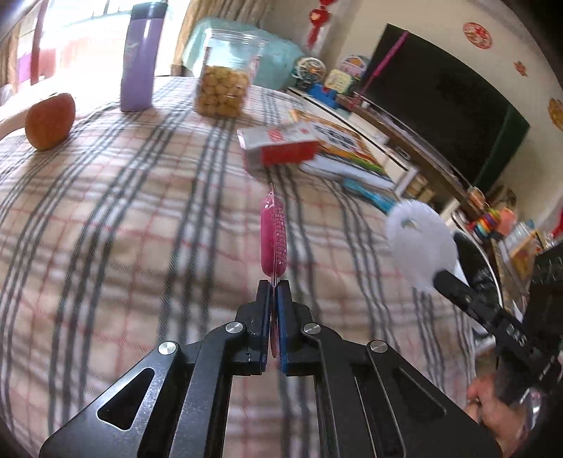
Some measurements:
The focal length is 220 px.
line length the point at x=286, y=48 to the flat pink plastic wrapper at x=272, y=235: 199.5 cm
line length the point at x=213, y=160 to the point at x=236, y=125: 11.4 cm
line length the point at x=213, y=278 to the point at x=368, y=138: 145.7 cm
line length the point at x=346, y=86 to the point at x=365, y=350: 180.4 cm
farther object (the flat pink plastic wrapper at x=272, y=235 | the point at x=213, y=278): The point at x=213, y=278
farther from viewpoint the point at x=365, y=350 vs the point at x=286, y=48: The point at x=286, y=48
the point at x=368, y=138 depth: 125.0 cm
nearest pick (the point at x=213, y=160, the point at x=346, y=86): The point at x=213, y=160
